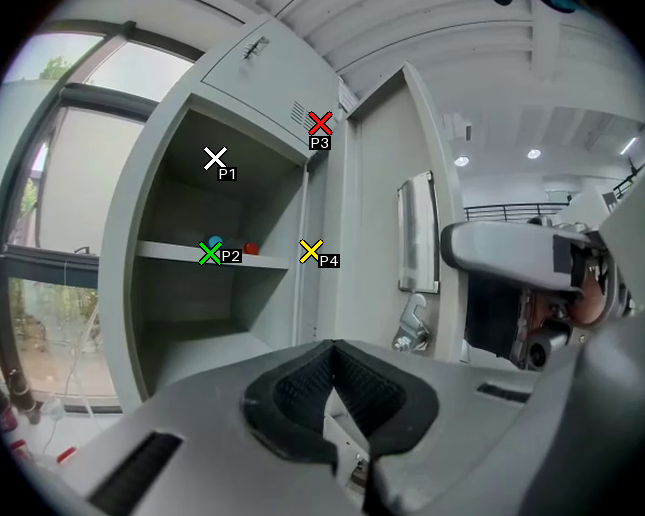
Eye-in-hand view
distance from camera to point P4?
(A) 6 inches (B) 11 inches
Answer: (B) 11 inches
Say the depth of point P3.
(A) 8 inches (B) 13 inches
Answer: (B) 13 inches
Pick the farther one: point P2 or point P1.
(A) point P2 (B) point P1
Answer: (B) point P1
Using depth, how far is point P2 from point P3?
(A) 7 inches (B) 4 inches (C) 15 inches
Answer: (C) 15 inches
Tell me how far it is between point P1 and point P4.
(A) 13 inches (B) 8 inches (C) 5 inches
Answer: (A) 13 inches
